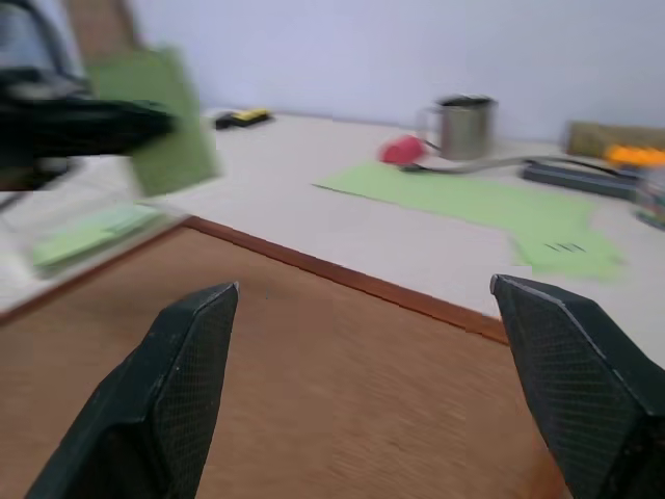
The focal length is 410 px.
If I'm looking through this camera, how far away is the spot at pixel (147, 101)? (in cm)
22.8 cm

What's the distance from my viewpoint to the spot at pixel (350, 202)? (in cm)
47.8 cm

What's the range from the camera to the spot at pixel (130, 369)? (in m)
0.064 m

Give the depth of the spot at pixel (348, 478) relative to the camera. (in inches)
7.5 in

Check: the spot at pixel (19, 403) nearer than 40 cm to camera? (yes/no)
yes

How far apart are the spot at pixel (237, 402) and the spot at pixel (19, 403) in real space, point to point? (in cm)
13.6 cm

